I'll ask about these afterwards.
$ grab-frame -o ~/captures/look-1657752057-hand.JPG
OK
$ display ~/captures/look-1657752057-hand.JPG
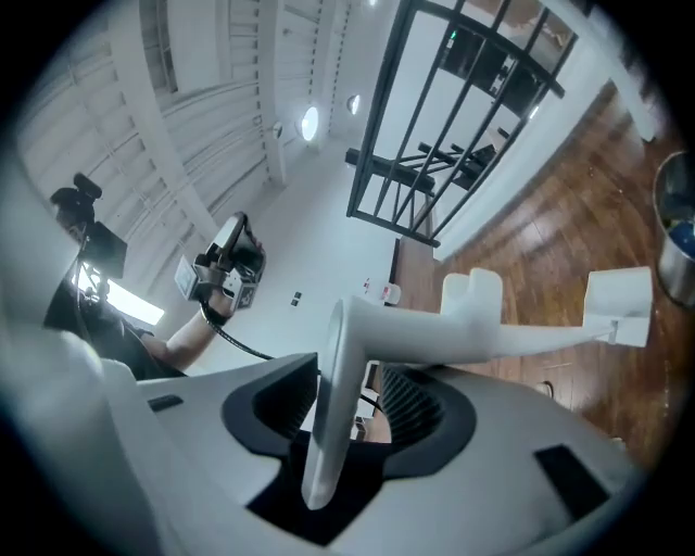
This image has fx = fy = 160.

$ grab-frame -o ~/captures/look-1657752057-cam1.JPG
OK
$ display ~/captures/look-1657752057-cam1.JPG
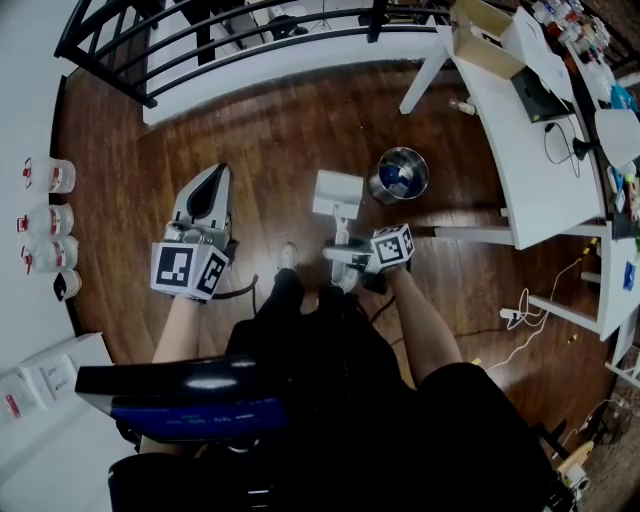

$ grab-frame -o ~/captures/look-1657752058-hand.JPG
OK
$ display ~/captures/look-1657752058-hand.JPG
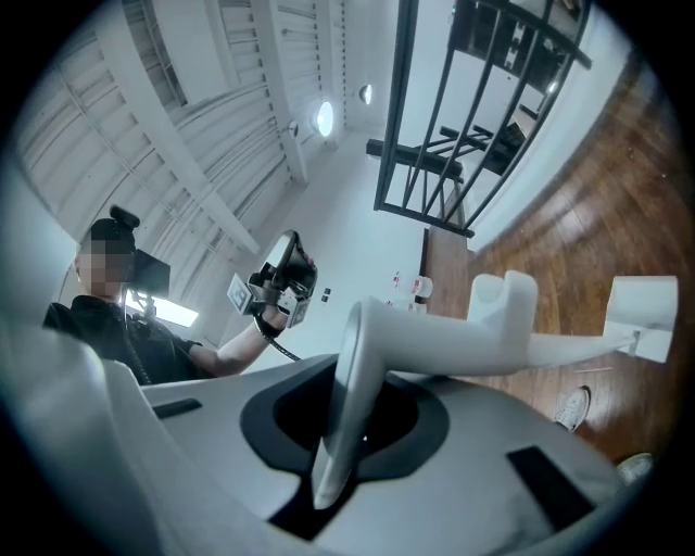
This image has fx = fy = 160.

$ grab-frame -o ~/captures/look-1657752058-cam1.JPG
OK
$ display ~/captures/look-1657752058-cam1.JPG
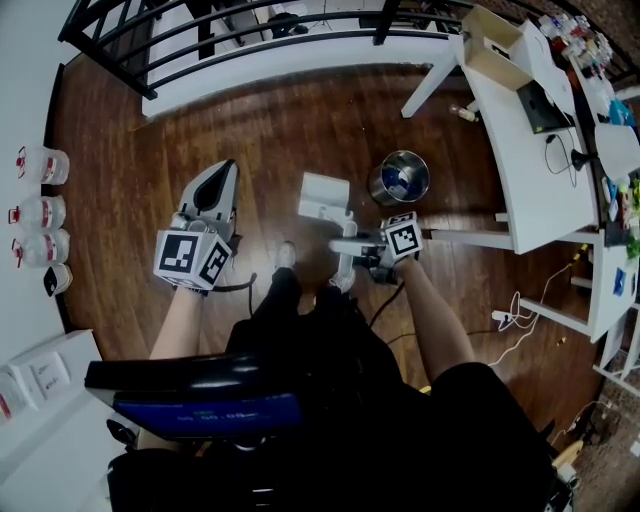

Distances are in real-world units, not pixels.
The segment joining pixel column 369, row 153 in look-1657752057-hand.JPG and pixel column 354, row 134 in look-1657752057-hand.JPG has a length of 513 cm.
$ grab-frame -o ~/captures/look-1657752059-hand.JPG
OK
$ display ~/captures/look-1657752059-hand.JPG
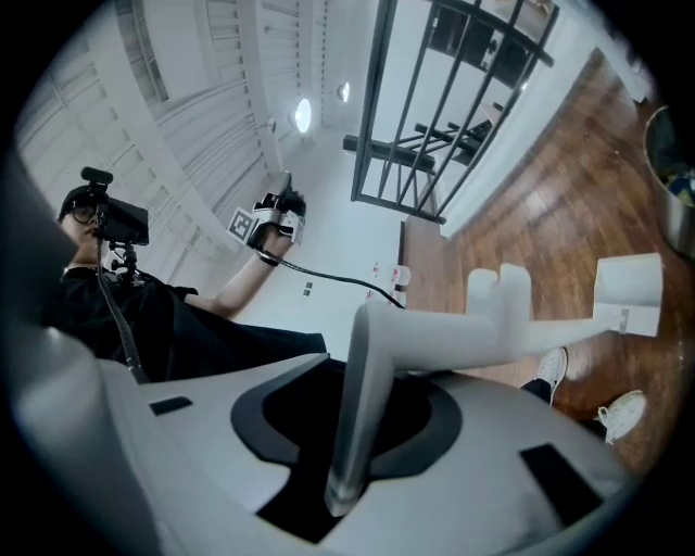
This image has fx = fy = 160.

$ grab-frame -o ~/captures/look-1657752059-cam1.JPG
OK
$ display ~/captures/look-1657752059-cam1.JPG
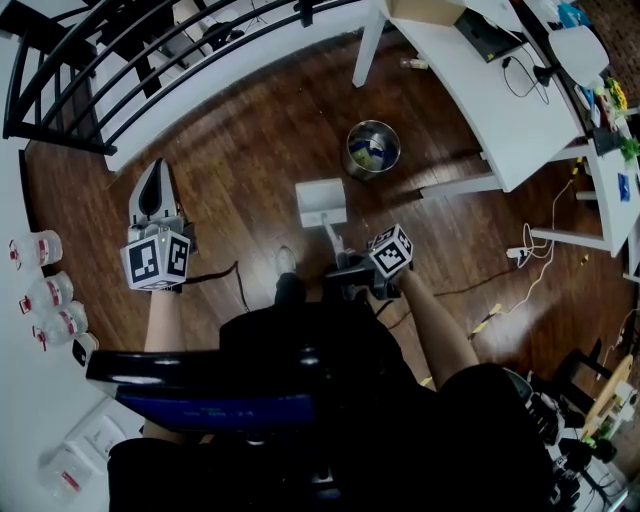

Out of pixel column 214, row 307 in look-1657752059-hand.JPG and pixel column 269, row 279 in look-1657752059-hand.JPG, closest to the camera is pixel column 214, row 307 in look-1657752059-hand.JPG.
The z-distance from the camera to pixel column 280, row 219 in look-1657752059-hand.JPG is 33 cm.
